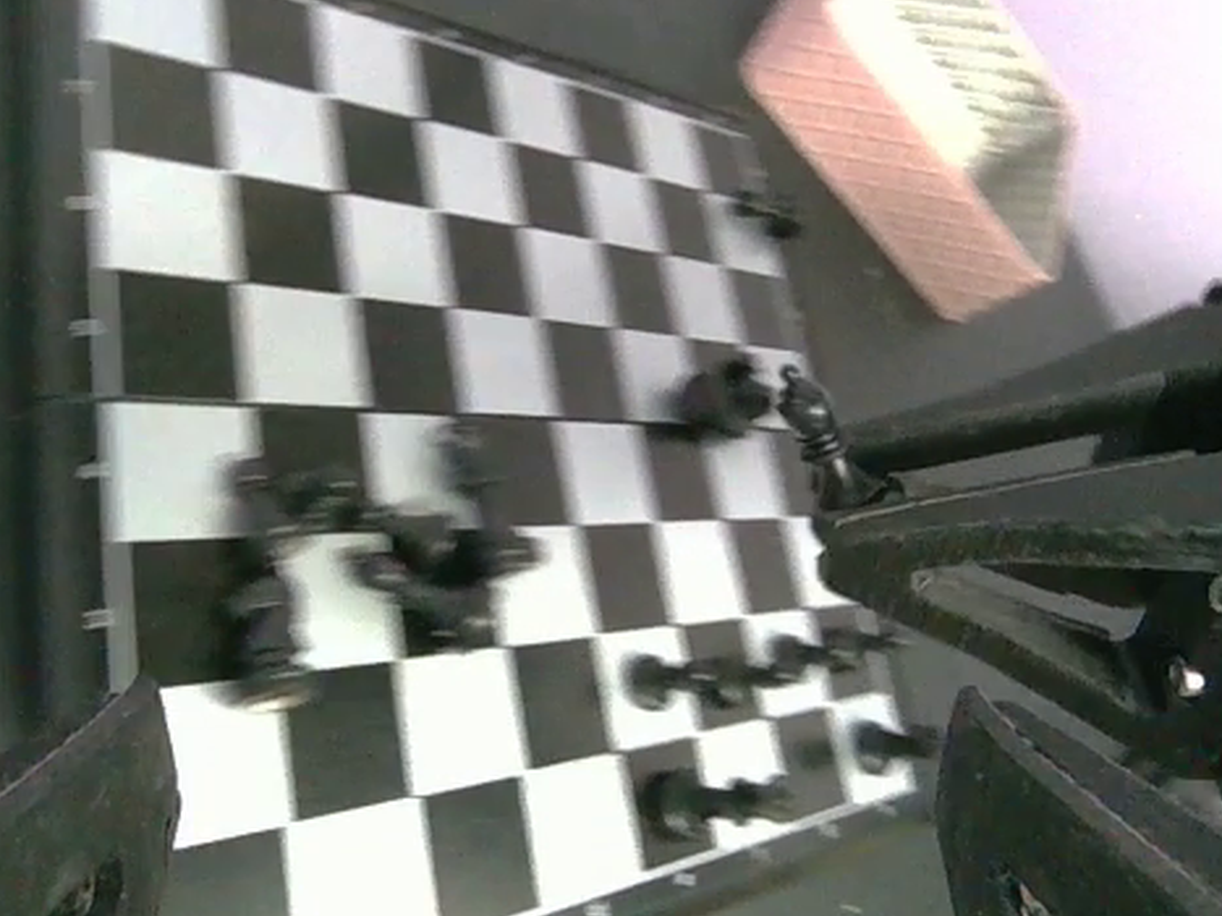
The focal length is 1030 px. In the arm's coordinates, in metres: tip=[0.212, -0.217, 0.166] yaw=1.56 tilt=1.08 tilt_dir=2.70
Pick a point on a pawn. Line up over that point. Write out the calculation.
Pawn: pixel (681, 804)
Spot straight below the gripper: (105, 838)
Gap right in the picture: about 0.145 m
Gap up in the picture: about 0.017 m
Picture right, in the arm's axes = (cos(yaw), sin(yaw)) = (cos(1.56), sin(1.56)) = (0.011, 1.000)
Picture up, in the arm's axes = (-sin(yaw), cos(yaw)) = (-1.000, 0.011)
Move = gap right * picture right + gap up * picture up = 0.145 * (0.011, 1.000) + 0.017 * (-1.000, 0.011) = (-0.015, 0.145) m
Target = tip + move = (0.212, -0.217) + (-0.015, 0.145) = (0.197, -0.072) m
Distance to move = sqrt((-0.015)^2 + 0.145^2) = 0.146 m
Lined up before moving (within 0.02 m)? 0.146 >= 0.02, so no
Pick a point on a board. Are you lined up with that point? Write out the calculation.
Board: pixel (344, 223)
Spot straight below the gripper: (105, 838)
Gap right in the picture: about 0.030 m
Gap up in the picture: about 0.158 m
Picture right, in the arm's axes = (cos(yaw), sin(yaw)) = (cos(1.56), sin(1.56)) = (0.011, 1.000)
Picture up, in the arm's axes = (-sin(yaw), cos(yaw)) = (-1.000, 0.011)
Move = gap right * picture right + gap up * picture up = 0.030 * (0.011, 1.000) + 0.158 * (-1.000, 0.011) = (-0.158, 0.032) m
Target = tip + move = (0.212, -0.217) + (-0.158, 0.032) = (0.054, -0.185) m
Distance to move = sqrt((-0.158)^2 + 0.032^2) = 0.161 m
Lined up (within 0.02 m)? 0.161 >= 0.02, so no
